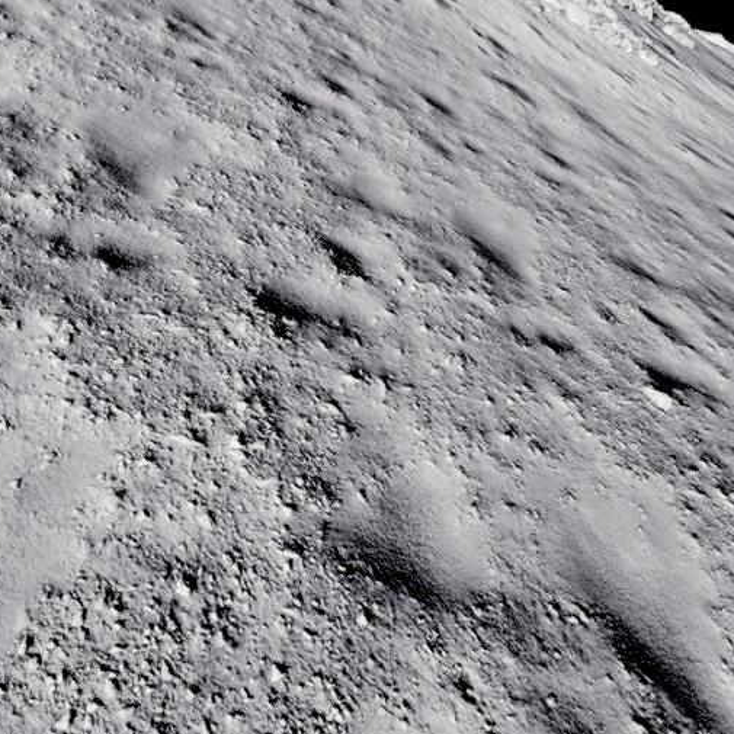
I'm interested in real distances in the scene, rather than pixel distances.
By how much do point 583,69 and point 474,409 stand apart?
14100 millimetres

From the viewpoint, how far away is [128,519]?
249 centimetres

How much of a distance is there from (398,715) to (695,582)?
2.46 meters

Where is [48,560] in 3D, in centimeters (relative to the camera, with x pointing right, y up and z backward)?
(-157, -95, -226)

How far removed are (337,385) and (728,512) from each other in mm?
3477

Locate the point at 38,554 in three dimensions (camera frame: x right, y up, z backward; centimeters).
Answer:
(-162, -93, -227)

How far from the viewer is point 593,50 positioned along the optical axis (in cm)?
1500

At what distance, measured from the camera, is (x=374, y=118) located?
696 centimetres

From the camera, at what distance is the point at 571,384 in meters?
4.46

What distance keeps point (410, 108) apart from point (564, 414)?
19.6 ft

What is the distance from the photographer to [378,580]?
268cm

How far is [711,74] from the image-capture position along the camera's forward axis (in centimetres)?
2056

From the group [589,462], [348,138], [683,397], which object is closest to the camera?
[589,462]

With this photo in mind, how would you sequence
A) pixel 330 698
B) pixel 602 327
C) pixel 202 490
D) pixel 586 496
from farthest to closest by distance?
pixel 602 327
pixel 586 496
pixel 202 490
pixel 330 698

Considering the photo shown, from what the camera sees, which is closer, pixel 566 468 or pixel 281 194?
pixel 566 468

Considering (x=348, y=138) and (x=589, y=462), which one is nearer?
(x=589, y=462)

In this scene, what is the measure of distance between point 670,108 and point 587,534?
15.9m

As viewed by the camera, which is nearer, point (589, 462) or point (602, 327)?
point (589, 462)

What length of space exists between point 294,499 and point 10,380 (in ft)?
6.13

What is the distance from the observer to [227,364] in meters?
3.37

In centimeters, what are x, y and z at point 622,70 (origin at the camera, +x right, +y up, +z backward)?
(799, 926, -1475)

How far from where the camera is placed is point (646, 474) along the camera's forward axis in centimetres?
395

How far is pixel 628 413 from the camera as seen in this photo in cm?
443
